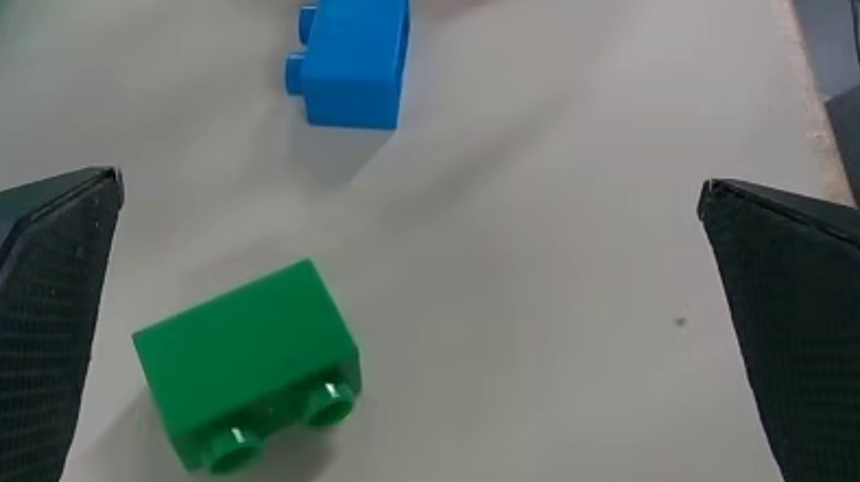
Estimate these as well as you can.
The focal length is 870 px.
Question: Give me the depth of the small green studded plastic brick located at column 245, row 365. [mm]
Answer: Roughly 134 mm.

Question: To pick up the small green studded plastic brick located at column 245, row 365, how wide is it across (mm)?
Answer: Roughly 31 mm.

